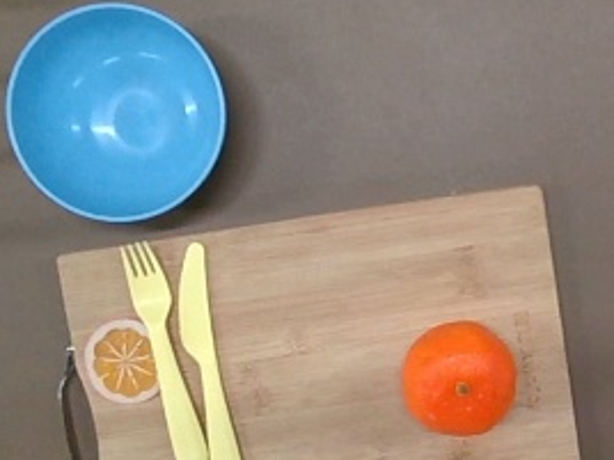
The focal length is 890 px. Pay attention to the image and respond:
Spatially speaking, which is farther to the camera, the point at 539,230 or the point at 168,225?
the point at 168,225

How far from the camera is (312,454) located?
616 millimetres

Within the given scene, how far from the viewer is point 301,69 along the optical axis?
2.025 feet

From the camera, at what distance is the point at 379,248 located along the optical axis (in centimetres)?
60.1

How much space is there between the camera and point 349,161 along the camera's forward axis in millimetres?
615

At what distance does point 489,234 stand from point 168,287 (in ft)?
0.715

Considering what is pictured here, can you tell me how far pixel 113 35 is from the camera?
60.5 cm

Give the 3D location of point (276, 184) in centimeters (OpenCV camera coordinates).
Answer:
(-1.9, -3.1, 62.4)

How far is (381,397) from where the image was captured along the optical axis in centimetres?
60.6

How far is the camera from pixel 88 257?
2.079ft

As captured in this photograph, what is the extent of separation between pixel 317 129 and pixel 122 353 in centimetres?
20.0

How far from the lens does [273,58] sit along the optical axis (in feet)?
2.034

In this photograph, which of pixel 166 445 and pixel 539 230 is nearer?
pixel 539 230

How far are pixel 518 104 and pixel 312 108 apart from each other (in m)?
0.140

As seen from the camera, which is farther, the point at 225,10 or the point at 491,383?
the point at 225,10

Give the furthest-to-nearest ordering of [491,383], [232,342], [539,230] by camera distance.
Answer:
[232,342] → [539,230] → [491,383]

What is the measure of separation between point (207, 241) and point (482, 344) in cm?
19.9

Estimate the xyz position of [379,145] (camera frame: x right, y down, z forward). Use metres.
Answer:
(0.050, -0.058, 0.611)

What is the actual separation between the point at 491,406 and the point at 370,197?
6.54 inches

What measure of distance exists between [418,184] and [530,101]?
0.312 ft

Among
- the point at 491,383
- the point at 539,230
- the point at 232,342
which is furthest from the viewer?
the point at 232,342

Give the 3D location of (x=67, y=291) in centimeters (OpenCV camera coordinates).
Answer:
(-15.7, 4.2, 63.7)

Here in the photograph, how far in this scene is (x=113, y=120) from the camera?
0.626 meters
